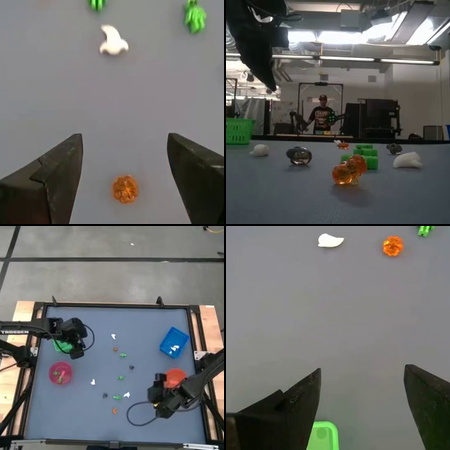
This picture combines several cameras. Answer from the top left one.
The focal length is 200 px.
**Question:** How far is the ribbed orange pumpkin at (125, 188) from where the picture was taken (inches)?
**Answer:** Roughly 6.7 in from the viewpoint.

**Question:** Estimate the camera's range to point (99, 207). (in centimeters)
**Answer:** It's roughly 17.4 cm from the lens.

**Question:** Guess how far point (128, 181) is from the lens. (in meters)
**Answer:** Depth: 0.173 m.

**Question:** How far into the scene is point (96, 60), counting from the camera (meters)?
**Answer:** 0.193 m from the camera.

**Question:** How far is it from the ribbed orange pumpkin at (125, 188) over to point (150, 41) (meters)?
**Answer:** 0.142 m or so.

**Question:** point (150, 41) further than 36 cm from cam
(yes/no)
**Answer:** No

